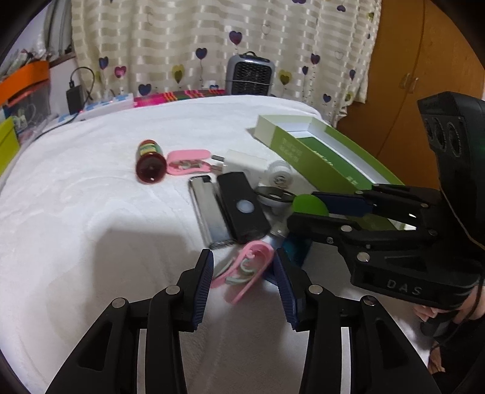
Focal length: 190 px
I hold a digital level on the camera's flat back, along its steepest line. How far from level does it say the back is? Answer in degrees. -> 45 degrees
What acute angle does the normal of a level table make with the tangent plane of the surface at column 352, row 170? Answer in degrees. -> 88 degrees
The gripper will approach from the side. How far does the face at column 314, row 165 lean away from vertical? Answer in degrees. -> 1 degree
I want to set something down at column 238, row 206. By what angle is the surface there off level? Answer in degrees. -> 5 degrees
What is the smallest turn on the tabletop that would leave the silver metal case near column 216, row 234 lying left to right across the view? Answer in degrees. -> 69 degrees
